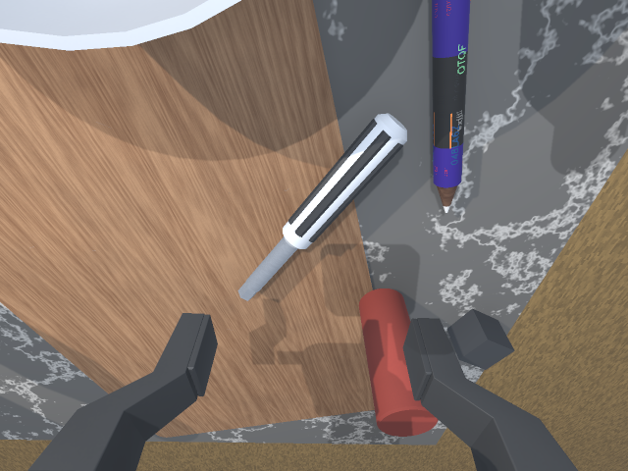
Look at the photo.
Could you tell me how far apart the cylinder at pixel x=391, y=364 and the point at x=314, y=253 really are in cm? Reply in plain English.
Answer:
The vector from the cylinder at pixel x=391, y=364 to the point at x=314, y=253 has a length of 7.2 cm.
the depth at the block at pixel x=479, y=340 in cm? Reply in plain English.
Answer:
By my estimate, the block at pixel x=479, y=340 is 22.2 cm from the camera.
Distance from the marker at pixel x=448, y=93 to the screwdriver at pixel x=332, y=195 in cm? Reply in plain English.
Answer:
From the screwdriver at pixel x=332, y=195 to the marker at pixel x=448, y=93 it is 6.3 cm.
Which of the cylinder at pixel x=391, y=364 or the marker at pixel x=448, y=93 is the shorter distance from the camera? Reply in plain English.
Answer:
Between the marker at pixel x=448, y=93 and the cylinder at pixel x=391, y=364, the nearer to the camera turns out to be the marker.
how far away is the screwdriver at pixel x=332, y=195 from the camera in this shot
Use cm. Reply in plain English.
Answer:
The range from the camera to the screwdriver at pixel x=332, y=195 is 15.9 cm.
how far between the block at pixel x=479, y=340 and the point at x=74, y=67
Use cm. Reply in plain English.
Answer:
The estimated distance from the point at x=74, y=67 to the block at pixel x=479, y=340 is 25.7 cm.
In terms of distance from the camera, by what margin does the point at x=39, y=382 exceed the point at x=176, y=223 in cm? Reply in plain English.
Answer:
The front-to-back separation from the point at x=176, y=223 back to the point at x=39, y=382 is 9.6 cm.
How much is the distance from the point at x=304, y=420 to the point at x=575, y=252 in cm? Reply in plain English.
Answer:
Straight-line distance, the point at x=304, y=420 to the point at x=575, y=252: 138.5 cm.
